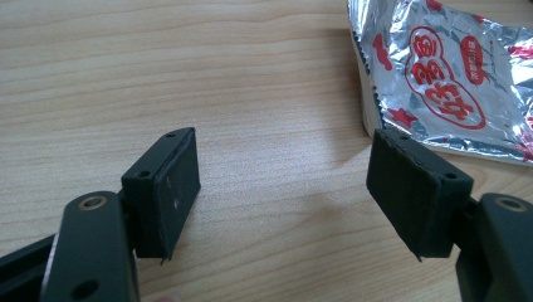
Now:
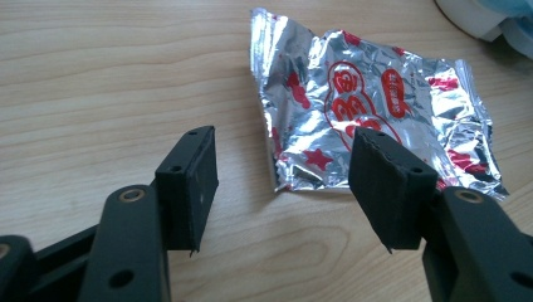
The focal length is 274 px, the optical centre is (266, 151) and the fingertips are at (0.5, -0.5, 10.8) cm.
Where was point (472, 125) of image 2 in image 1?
out of view
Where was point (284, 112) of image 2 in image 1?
[372, 72]
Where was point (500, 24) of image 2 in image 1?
out of view
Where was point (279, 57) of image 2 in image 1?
[370, 17]
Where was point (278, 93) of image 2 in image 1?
[368, 54]
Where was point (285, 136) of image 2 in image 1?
[373, 95]
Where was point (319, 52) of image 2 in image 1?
[402, 16]
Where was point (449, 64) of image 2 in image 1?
[531, 33]
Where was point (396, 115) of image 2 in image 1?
[474, 81]
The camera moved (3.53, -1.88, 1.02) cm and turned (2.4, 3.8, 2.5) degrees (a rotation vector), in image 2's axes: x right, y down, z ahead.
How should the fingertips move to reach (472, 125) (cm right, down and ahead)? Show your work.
Match in image 1: out of view, so can't triangulate
Depth: about 16.6 cm
Right of the camera = (x - centre x) * depth / focal length = (472 - 266) * 16.6 / 274 = 12.5 cm
Down from the camera = (y - centre y) * depth / focal length = (125 - 151) * 16.6 / 274 = -1.6 cm
From the fingertips = (right, down, depth) - fingertips = (12.5, -1.6, 16.6) - (0.5, -0.5, 10.8) = (12.0, -1.1, 5.8) cm
Would closing now pinch that exact spot? no
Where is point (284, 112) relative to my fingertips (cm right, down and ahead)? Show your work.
Match in image 1: (372, 72)
Lens distortion: small
With the camera's turn undone = (372, 72) rotated by (-2.4, -3.8, -2.5) degrees = (347, 82)
Shift in x = 347 - 284 = 63 px
Pixels from centre = 347 - 266 = 81 px
Depth = (focal length * move right - pixels from centre * move ahead) / shift = (274 * 3.53 - 81 * 1.02) / 63 = (967.22 - 82.62) / 63 = 884.6 / 63 = 14.0 cm
Right of the camera = (x - centre x) * depth / focal length = (284 - 266) * 14.0 / 274 = 0.9 cm
Down from the camera = (y - centre y) * depth / focal length = (112 - 151) * 14.0 / 274 = -2.0 cm
From the fingertips = (right, down, depth) - fingertips = (0.9, -2.0, 14.0) - (0.5, -0.5, 10.8) = (0.4, -1.5, 3.2) cm
Would closing now pinch that exact spot? no
